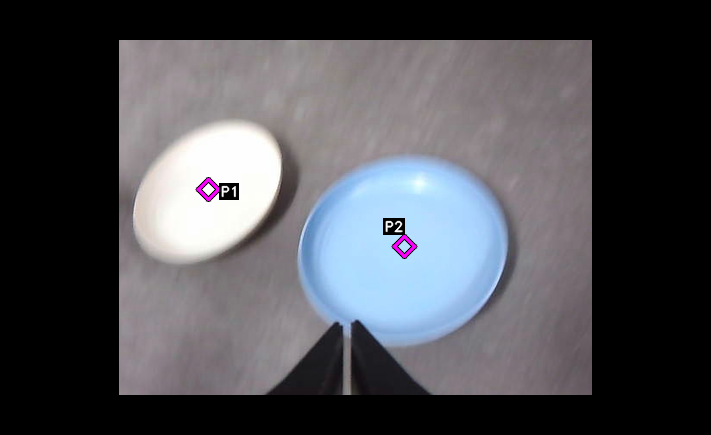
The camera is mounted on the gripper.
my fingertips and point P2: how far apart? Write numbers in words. Eleven inches.
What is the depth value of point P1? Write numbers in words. Twenty inches.
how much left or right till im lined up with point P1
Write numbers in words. Left: seven inches.
